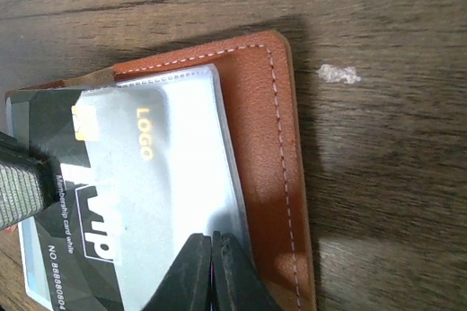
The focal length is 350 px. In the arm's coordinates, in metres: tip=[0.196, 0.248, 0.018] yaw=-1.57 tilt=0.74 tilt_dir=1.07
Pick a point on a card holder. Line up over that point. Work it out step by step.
Card holder: pixel (253, 63)
Where the gripper would land: (231, 244)
Gap right in the picture ≈ 0.014 m
Gap up in the picture ≈ 0.051 m
Picture right, in the arm's axes = (cos(yaw), sin(yaw)) = (cos(-1.57), sin(-1.57)) = (0.001, -1.000)
Picture up, in the arm's axes = (-sin(yaw), cos(yaw)) = (1.000, 0.001)
Move = gap right · picture right + gap up · picture up = 0.014 · (0.001, -1.000) + 0.051 · (1.000, 0.001) = (0.051, -0.014) m
Goal = tip + move = (0.196, 0.248) + (0.051, -0.014) = (0.247, 0.234) m
Length of the move = √(0.051² + (-0.014)²) = 0.053 m
Lined up before the move (within 0.02 m)? 0.053 ≥ 0.02, so no
